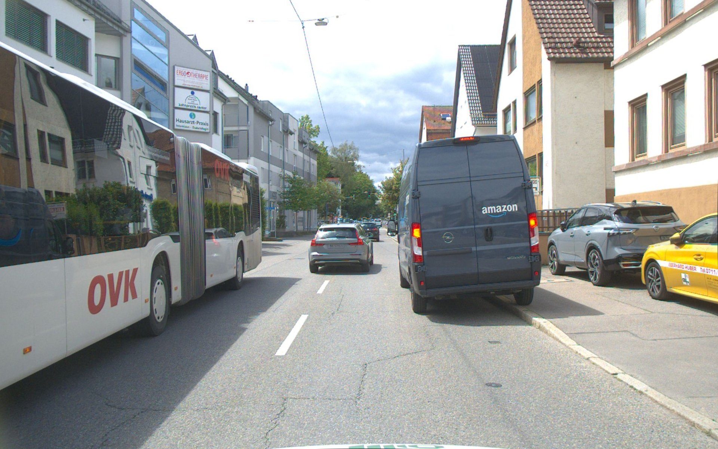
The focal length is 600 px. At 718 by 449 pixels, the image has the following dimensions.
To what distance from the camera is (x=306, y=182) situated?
70.0 meters

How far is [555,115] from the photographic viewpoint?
23125mm

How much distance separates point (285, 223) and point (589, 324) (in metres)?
53.0

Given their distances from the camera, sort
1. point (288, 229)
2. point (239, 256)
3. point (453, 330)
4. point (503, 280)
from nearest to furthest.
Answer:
point (453, 330)
point (503, 280)
point (239, 256)
point (288, 229)

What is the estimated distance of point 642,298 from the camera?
992cm

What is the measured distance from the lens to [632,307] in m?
9.24

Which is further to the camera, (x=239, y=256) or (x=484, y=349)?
(x=239, y=256)

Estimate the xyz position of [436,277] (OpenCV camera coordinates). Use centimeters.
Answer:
(112, 84, 942)

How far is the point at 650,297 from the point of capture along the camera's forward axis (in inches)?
395

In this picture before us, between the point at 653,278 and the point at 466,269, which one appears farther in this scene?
the point at 653,278

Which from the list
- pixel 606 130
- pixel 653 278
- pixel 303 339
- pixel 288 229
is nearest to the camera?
pixel 303 339

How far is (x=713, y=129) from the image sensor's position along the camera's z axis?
12.7 metres

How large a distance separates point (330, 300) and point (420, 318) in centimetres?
269

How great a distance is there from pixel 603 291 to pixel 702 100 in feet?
16.7

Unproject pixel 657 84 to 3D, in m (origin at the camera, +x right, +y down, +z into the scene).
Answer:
(7.24, -3.21, 14.93)

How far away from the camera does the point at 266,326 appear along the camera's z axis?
8.80 m

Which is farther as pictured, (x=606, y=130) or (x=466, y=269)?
(x=606, y=130)

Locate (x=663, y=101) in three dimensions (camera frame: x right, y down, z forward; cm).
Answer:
(724, -275, 1467)

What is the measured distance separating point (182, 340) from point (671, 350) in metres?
5.93

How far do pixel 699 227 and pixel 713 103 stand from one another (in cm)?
482

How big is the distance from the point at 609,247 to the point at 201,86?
25.8 metres

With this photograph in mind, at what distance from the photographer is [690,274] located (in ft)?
29.8

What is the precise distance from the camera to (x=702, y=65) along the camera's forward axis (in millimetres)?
13008
